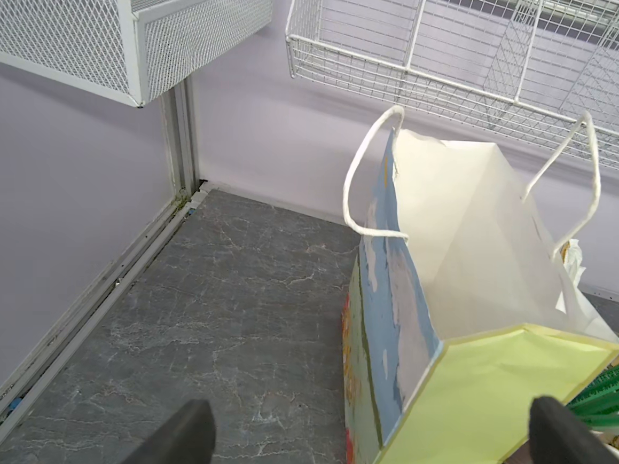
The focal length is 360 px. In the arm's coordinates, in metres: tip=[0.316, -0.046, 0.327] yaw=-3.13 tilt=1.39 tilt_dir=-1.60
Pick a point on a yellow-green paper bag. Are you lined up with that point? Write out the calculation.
Yellow-green paper bag: pixel (444, 387)
Spot straight below the gripper: below the image
Error right in the image ≈ 0.071 m
Error up in the image ≈ 0.066 m
Image right, in the arm's axes = (cos(yaw), sin(yaw)) = (cos(-3.13), sin(-3.13)) = (-1.000, -0.012)
Image up, in the arm's axes = (-sin(yaw), cos(yaw)) = (0.012, -1.000)
Move = error right × image right + error up × image up = 0.071 × (-1.000, -0.012) + 0.066 × (0.012, -1.000) = (-0.070, -0.067) m
Goal = tip + move = (0.316, -0.046) + (-0.070, -0.067) = (0.246, -0.113) m
Distance to move = √((-0.070)² + (-0.067)²) = 0.097 m
Lined up (within 0.02 m)? 0.097 ≥ 0.02, so no
